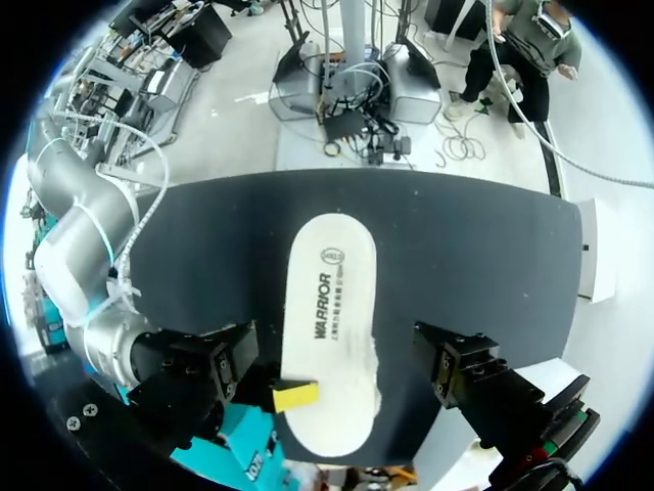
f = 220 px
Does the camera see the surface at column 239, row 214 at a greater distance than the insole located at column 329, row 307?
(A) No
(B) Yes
(B)
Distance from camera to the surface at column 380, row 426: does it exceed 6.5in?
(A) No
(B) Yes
(B)
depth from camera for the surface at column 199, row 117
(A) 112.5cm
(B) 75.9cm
(A)
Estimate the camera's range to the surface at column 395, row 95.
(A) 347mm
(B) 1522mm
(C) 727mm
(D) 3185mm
(C)
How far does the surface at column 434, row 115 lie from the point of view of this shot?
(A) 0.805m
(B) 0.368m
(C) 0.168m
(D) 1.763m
(A)
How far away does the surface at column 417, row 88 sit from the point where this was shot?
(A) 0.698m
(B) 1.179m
(A)
